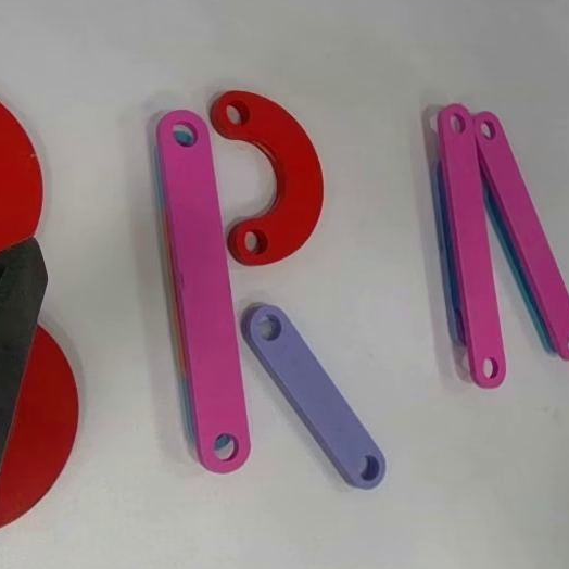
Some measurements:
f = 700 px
What is the longest dimension of the pink bar at (201, 283)?
Around 13.0 centimetres

Planning a pinch grasp on the pink bar at (201, 283): how wide is it?
Around 2.1 centimetres

Please tell me the depth of the pink bar at (201, 283) as seen from the camera.
Around 25.2 centimetres

